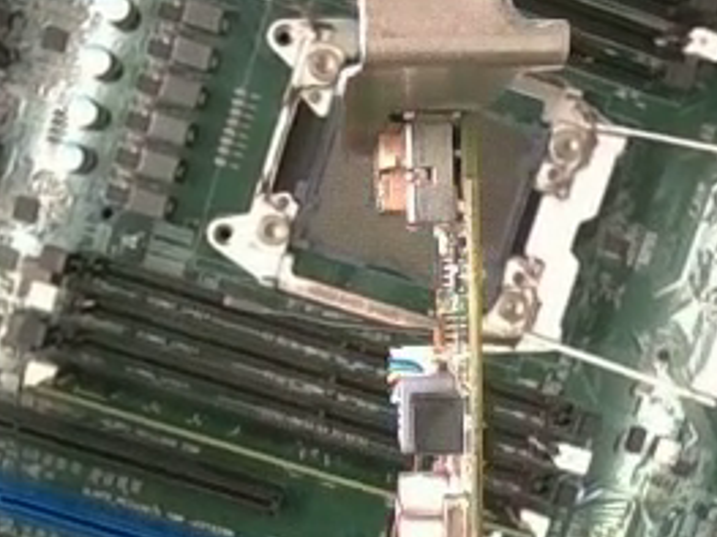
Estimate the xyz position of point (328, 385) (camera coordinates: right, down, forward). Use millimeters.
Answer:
(-8, 33, 299)

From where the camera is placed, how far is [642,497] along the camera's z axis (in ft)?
1.01

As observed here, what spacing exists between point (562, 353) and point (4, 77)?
168 mm

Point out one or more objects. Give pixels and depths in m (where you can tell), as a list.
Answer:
- gpu [437,402]
- CPU socket [312,183]: 0.298 m

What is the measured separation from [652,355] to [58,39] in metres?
0.19

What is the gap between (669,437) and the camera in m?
0.31

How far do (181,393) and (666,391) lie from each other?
138 millimetres

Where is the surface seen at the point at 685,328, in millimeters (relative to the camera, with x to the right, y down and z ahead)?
(93, 17, 305)

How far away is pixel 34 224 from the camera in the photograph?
0.977 ft

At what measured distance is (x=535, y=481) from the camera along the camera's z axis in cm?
29.2

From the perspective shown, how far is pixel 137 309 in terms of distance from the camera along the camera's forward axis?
29.6 centimetres

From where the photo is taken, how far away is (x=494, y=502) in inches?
11.58

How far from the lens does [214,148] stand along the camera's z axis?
0.30 meters

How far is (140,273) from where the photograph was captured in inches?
11.62

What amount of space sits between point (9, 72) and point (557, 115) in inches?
5.89
